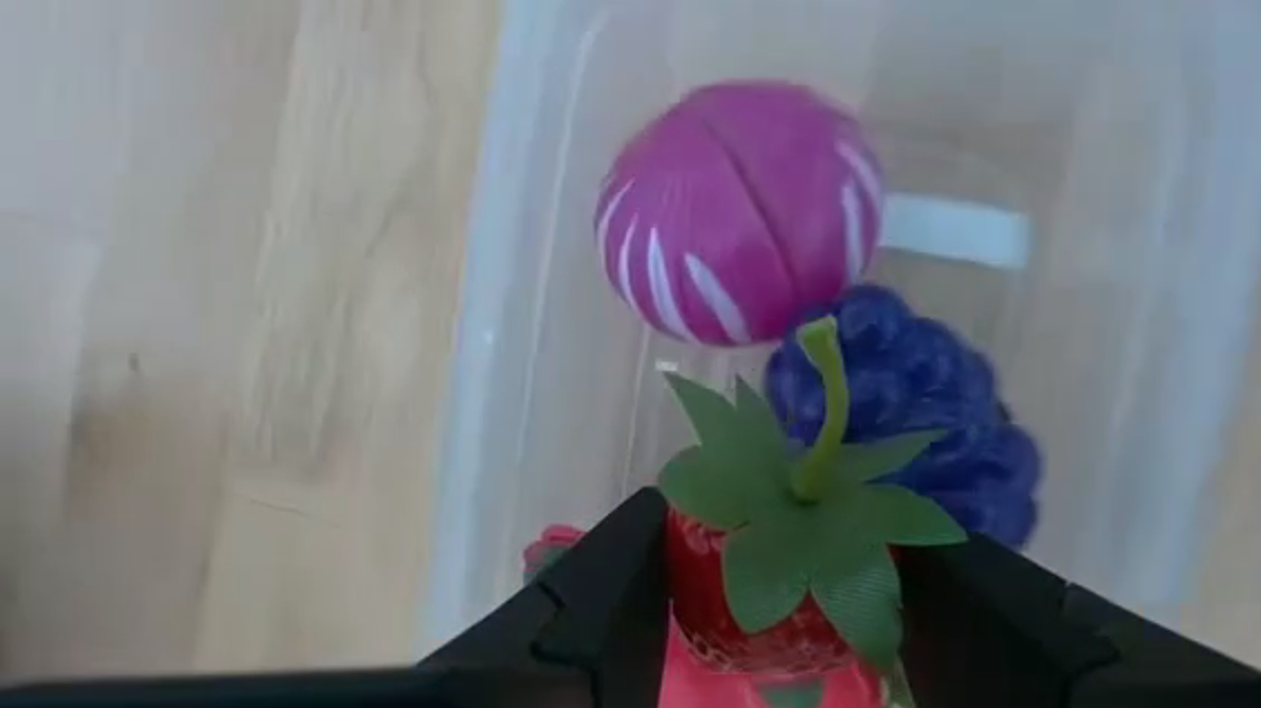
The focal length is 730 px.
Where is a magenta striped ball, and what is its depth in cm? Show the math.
Pixel: (743, 193)
Edge pixels: (625, 298), (857, 123)
Size in pixels = sqrt((857 - 625)^2 + (298 - 123)^2) = 291 px
Physical size ≈ 5.0 cm
Distance = focal length * physical size / size in pixels = 730 * 5.0 / 291 = 12.5 cm
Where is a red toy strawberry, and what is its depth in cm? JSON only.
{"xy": [788, 521], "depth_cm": 8.7}
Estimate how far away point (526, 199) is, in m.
0.173
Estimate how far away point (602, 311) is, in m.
0.172
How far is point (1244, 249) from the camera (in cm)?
15.2
